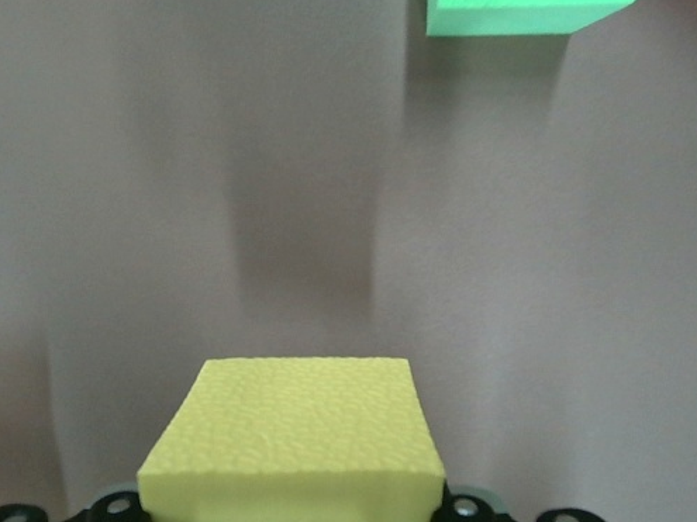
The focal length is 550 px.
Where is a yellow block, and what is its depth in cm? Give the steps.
Position in the image: (289, 484)
Edge pixels: (138, 479), (442, 479)
Span in pixels = 442 − 138 = 304 px
Physical span ≈ 6.1 cm
Distance from the camera = focal length × physical span / span in pixels = 550 × 6.1 / 304 = 11.0 cm
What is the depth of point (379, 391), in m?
0.138
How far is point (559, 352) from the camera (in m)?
0.259
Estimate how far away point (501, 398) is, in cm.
26.8
